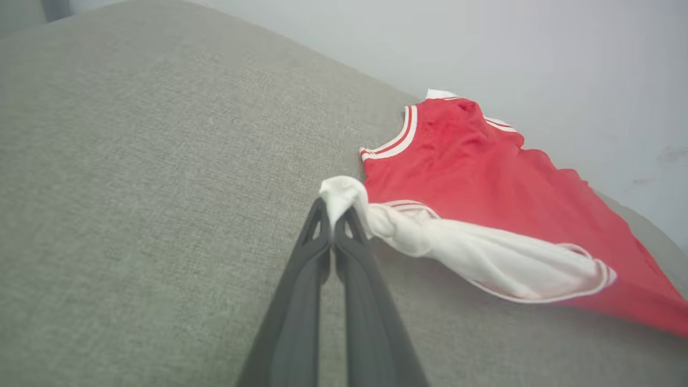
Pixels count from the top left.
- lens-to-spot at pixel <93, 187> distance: 14.3 cm
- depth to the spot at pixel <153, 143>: 17.3 cm
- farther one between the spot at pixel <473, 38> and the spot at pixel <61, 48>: the spot at pixel <473, 38>
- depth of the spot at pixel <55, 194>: 13.4 cm
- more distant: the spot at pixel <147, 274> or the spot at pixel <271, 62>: the spot at pixel <271, 62>
